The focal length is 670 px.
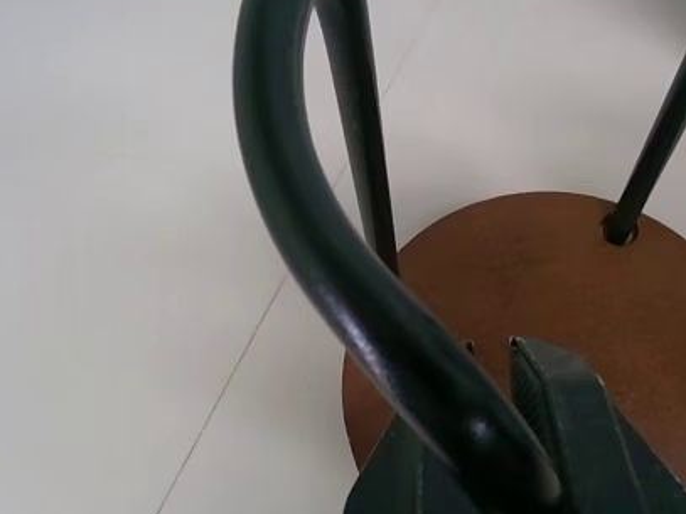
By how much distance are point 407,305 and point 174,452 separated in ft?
0.60

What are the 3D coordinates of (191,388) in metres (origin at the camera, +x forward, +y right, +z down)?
(0.228, -0.051, 0.045)

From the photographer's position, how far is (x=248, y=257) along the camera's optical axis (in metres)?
0.24

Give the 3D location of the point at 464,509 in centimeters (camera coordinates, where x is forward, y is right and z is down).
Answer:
(6.1, 1.1, 2.4)

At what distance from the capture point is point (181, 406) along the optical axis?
8.88 inches

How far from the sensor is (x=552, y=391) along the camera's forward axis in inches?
2.86

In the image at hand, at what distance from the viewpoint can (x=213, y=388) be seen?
0.737 ft

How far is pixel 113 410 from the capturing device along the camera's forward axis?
23.5cm

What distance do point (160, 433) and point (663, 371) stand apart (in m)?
0.16

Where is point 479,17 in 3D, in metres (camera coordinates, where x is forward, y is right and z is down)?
(0.261, 0.053, -0.093)

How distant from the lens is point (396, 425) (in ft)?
0.24

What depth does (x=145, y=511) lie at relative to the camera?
0.21m

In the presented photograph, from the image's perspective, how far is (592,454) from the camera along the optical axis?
0.210ft

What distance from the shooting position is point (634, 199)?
14.4 centimetres
